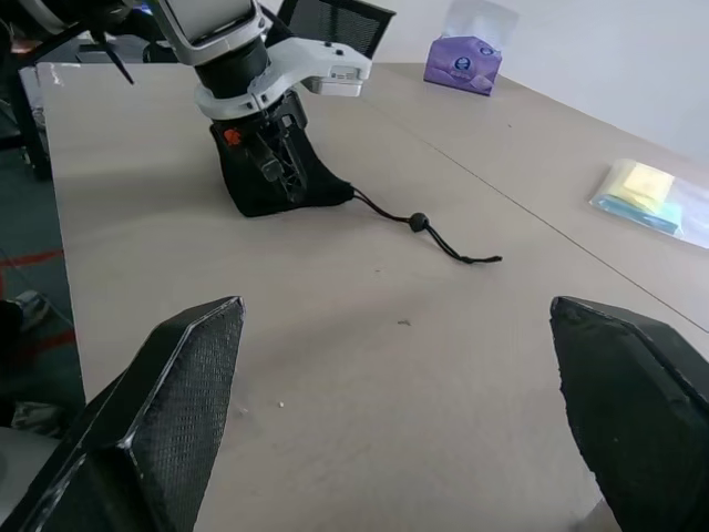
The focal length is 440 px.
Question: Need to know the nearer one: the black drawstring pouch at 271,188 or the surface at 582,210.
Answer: The black drawstring pouch at 271,188 is nearer the lens.

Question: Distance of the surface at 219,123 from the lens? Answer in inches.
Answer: 12 inches from the camera.

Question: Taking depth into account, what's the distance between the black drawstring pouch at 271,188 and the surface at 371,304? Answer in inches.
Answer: Straight line: 5 inches.

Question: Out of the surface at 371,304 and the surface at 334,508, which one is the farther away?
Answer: The surface at 371,304.

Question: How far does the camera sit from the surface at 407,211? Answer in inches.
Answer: 16 inches, roughly.

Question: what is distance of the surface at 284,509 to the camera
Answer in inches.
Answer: It's about 7 inches away.

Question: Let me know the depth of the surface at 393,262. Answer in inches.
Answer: About 13 inches.

